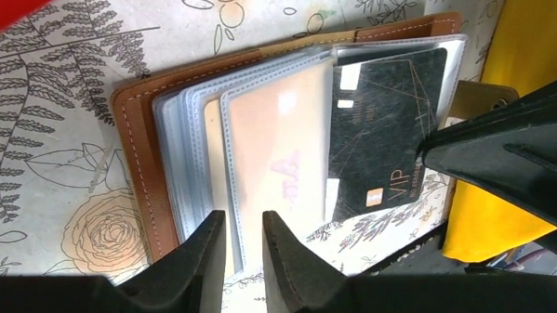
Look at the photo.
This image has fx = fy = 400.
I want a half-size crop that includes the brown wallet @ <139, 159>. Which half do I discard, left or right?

right

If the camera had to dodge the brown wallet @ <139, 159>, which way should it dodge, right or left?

right

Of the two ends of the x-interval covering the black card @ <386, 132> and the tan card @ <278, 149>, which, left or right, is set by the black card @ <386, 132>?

right

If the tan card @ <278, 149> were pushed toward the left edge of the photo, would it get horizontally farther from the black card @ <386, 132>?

yes

